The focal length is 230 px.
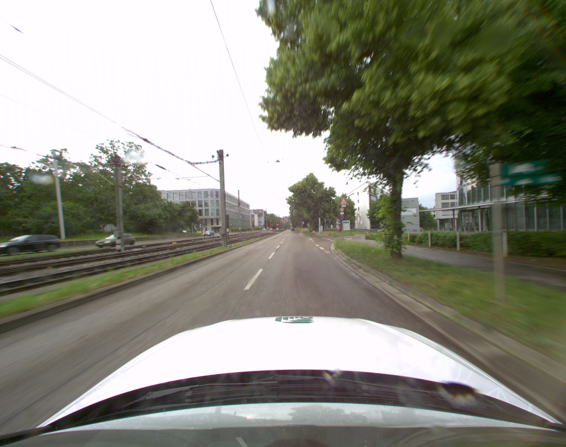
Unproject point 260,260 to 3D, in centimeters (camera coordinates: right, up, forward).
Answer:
(-108, -177, 1123)

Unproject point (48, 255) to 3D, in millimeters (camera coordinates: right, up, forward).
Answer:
(-17122, -2348, 17636)

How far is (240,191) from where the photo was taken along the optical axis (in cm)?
5924

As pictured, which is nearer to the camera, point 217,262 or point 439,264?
point 439,264

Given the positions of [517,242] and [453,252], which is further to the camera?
[453,252]

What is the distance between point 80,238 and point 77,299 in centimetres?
3726

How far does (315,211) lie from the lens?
37898 mm

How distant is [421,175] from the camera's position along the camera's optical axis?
759 centimetres

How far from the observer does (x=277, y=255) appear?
12.9 meters

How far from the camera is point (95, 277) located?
795cm

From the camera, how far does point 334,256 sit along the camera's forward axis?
40.6ft

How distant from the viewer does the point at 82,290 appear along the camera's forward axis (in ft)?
18.8

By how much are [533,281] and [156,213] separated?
163ft

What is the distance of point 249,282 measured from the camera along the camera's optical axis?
679 centimetres

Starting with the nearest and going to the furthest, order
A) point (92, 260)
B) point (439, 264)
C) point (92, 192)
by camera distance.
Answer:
point (439, 264) → point (92, 260) → point (92, 192)

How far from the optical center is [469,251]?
11013mm

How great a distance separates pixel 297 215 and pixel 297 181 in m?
36.5

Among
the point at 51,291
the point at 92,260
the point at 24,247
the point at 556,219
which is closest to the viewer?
the point at 51,291

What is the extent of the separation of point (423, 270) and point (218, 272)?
6.69 meters

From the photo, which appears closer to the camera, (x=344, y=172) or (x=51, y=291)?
(x=51, y=291)

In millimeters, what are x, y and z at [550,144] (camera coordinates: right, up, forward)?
(7665, 2246, 6451)

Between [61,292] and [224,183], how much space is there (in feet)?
47.9

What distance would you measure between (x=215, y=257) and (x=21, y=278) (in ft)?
24.1
